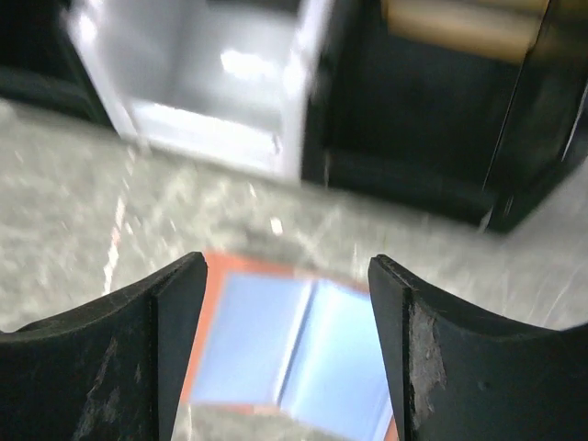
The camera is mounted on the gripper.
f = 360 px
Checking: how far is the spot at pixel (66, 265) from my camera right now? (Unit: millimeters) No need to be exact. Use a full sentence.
The camera is separated from the spot at pixel (66, 265) by 276 mm.
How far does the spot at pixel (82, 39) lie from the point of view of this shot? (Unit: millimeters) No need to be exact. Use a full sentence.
The spot at pixel (82, 39) lies at roughly 178 mm from the camera.
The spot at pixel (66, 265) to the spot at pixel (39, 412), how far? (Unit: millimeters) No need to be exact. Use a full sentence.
The real-world distance between the spot at pixel (66, 265) and the spot at pixel (39, 412) is approximately 261 mm.
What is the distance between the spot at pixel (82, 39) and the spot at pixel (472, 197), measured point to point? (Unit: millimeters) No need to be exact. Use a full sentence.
Between the spot at pixel (82, 39) and the spot at pixel (472, 197), the distance is 214 mm.
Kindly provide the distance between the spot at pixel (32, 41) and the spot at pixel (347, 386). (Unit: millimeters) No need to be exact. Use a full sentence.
Measured in 3D, the distance from the spot at pixel (32, 41) to the spot at pixel (347, 386) is 329 mm.
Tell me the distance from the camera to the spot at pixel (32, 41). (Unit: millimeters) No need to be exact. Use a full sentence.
The estimated depth of the spot at pixel (32, 41) from the camera is 261 mm.
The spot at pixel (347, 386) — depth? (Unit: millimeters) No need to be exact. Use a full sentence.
The z-distance from the camera to the spot at pixel (347, 386) is 232 mm.
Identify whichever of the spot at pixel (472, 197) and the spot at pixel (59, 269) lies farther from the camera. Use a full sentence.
Given the spot at pixel (472, 197) and the spot at pixel (59, 269), the farther one from the lens is the spot at pixel (59, 269).
